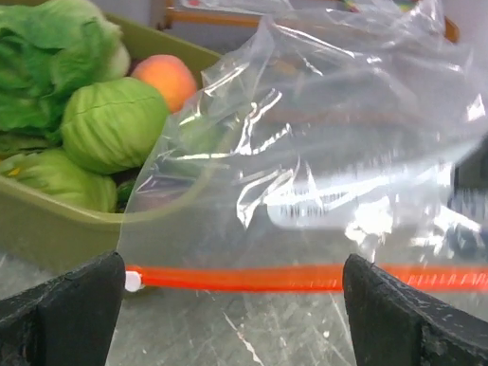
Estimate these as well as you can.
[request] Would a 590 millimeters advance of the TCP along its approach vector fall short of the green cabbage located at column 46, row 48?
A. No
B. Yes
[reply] A
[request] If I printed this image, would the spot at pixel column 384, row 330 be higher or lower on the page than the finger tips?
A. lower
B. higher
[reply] A
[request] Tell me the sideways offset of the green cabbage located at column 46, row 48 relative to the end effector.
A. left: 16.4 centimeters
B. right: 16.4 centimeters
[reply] A
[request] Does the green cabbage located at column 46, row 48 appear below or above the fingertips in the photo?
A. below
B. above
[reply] B
